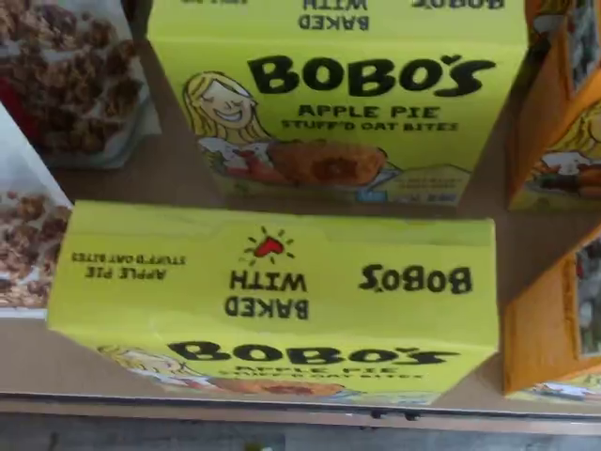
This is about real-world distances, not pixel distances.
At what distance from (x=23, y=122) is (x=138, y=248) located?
18.3 centimetres

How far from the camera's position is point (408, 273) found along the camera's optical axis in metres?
0.195

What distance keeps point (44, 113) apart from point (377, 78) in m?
0.199

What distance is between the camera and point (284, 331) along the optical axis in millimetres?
193

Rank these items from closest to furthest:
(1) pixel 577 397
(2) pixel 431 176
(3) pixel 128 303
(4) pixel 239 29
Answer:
(3) pixel 128 303 → (4) pixel 239 29 → (1) pixel 577 397 → (2) pixel 431 176

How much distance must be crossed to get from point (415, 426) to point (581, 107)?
2.564 feet

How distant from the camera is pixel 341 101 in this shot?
26.5cm

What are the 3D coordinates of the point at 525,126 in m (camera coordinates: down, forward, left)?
(-0.063, 0.331, -0.126)

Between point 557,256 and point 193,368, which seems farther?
point 557,256

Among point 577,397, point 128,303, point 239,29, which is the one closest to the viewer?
point 128,303

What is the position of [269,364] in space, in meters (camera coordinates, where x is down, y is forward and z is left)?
(0.051, 0.224, 0.015)

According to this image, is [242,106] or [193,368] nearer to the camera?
[193,368]

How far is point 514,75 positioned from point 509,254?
0.461ft

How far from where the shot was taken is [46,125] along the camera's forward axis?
0.337m

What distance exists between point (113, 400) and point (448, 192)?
0.810 ft

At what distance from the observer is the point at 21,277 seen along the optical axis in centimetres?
30.0

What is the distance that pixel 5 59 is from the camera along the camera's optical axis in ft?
0.965

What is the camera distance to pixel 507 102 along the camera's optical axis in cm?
37.9

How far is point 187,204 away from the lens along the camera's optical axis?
37.3 centimetres

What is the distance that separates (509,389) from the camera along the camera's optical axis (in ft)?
1.025

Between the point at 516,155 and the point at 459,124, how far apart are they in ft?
0.287

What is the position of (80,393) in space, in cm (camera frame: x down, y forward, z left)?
(9.4, 34.1, 13.6)

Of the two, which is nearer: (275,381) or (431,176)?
(275,381)
